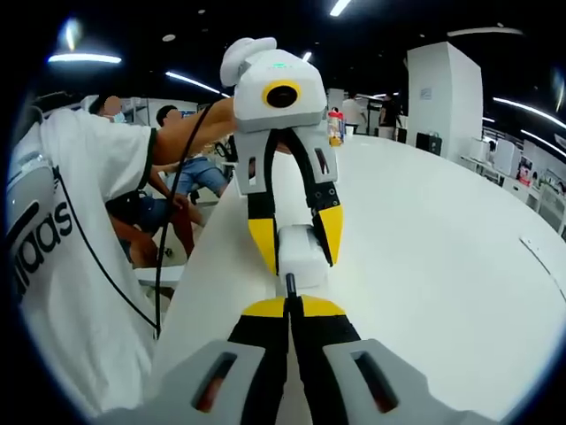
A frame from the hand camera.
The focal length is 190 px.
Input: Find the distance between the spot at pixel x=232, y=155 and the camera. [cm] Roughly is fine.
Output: 135 cm
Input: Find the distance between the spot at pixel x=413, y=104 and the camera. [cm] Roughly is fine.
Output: 239 cm
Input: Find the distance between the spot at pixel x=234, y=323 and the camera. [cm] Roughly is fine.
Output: 12 cm
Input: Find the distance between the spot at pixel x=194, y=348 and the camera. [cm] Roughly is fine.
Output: 9 cm
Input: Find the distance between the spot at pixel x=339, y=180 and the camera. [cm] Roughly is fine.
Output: 40 cm
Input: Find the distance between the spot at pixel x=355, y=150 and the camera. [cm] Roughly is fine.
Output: 78 cm
